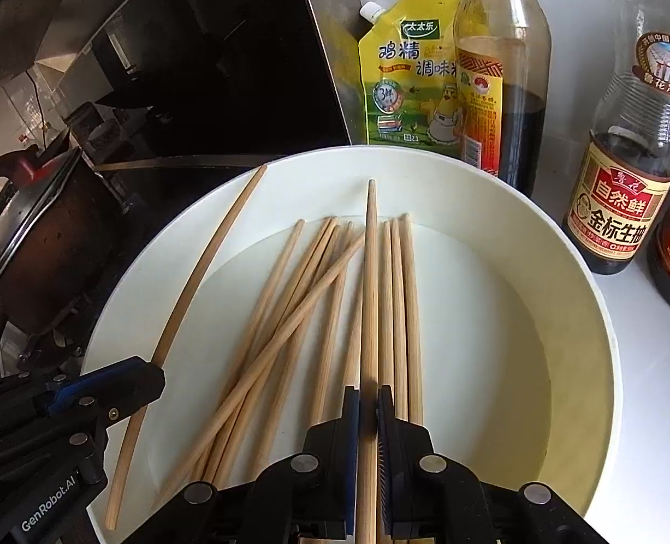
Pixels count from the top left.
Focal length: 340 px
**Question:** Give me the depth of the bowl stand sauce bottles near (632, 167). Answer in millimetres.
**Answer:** Around 128 mm.

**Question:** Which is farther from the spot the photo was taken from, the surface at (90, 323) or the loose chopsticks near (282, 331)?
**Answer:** The surface at (90, 323).

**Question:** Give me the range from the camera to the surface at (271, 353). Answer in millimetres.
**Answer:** Around 192 mm.

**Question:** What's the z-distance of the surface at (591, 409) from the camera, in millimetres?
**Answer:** Around 97 mm.

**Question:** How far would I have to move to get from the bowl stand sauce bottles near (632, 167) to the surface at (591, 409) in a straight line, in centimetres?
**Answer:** Around 13.9 cm.

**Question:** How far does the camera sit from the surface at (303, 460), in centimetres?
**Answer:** Around 7.3 cm.

